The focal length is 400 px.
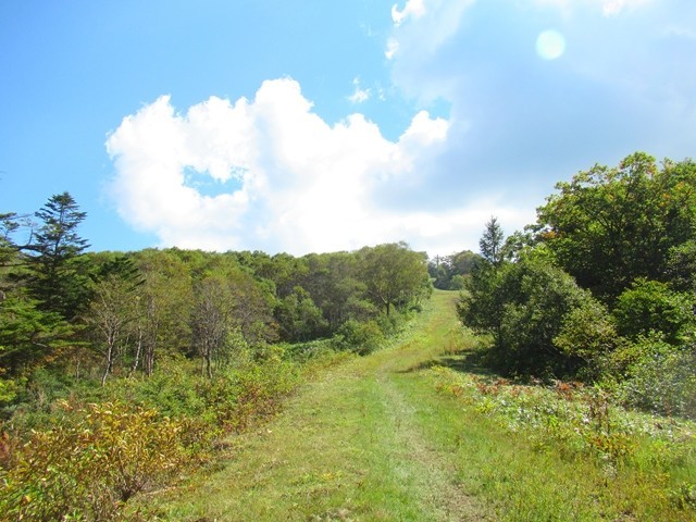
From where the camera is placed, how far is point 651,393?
43.4 feet

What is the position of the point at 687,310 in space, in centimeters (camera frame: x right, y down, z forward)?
(1448, 211, 1683)

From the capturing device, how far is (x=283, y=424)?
46.5 feet

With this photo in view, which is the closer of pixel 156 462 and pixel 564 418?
pixel 156 462

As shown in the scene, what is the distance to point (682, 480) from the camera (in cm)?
734

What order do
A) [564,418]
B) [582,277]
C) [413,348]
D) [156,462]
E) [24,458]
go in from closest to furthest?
[24,458], [156,462], [564,418], [582,277], [413,348]

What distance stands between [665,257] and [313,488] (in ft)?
107

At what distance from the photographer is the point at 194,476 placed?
9.77 m

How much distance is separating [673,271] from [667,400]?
20.7m

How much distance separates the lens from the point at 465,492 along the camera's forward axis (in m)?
7.53

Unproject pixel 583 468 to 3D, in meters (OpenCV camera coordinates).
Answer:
(4.89, 4.30, 8.20)

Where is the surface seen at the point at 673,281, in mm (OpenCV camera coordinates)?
(22545, 1393, 27344)

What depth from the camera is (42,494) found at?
5070mm

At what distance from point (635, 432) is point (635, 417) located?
1.78 metres

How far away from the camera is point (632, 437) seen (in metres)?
9.52

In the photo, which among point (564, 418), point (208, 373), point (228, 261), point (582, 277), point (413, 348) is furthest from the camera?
point (228, 261)

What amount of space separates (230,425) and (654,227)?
1285 inches

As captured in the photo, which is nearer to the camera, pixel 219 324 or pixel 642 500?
pixel 642 500

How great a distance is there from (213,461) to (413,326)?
49963mm

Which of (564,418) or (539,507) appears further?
(564,418)

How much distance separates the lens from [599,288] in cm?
3147

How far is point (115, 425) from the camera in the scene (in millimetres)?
5848

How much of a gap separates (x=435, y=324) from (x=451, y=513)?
55.7 meters
